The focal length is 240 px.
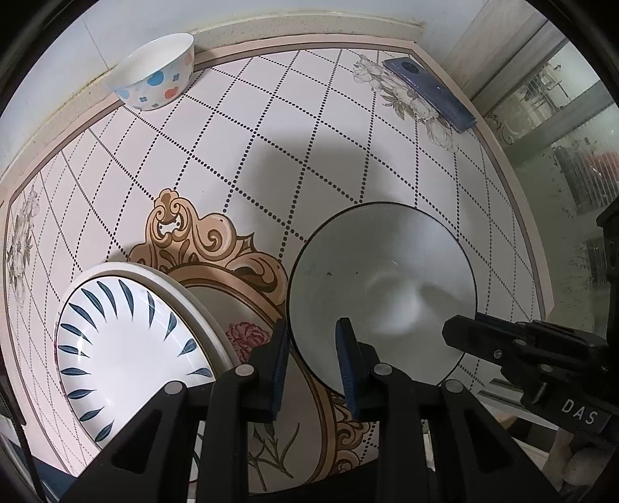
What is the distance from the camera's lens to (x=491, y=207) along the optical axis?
228mm

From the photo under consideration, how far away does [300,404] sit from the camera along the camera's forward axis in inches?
6.71

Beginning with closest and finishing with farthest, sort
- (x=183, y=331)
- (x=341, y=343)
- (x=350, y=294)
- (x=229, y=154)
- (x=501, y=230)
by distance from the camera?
1. (x=341, y=343)
2. (x=183, y=331)
3. (x=350, y=294)
4. (x=229, y=154)
5. (x=501, y=230)

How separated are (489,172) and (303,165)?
255mm

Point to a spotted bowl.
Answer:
(154,74)

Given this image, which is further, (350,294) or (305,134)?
(305,134)

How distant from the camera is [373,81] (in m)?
0.237

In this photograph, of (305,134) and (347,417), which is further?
(305,134)

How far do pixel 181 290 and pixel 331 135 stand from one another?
0.194 m

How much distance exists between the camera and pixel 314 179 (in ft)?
0.664

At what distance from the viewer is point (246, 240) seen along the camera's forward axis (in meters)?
0.187

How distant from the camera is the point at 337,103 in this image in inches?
8.72

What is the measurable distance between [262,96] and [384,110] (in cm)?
14.1

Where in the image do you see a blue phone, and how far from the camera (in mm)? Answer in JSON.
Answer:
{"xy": [430, 93], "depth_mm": 241}

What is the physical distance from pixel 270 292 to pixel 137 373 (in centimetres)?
13.7

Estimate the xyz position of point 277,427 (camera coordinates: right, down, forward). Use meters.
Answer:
(-0.028, 0.138, 0.164)

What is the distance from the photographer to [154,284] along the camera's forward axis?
13.3 centimetres

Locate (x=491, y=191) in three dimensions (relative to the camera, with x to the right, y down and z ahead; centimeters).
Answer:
(23.3, -9.3, 23.3)

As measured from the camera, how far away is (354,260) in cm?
16.2
